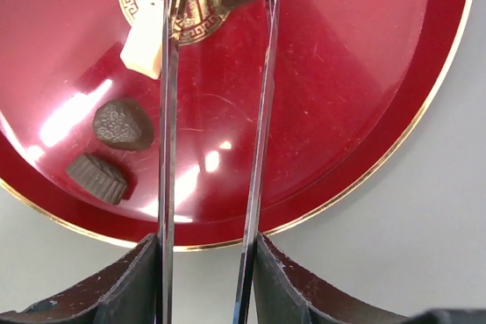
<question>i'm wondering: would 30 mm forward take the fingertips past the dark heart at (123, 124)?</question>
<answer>No</answer>
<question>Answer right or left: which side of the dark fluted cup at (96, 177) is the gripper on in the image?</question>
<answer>Right</answer>
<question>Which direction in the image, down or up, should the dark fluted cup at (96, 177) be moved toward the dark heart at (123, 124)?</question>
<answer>Up</answer>
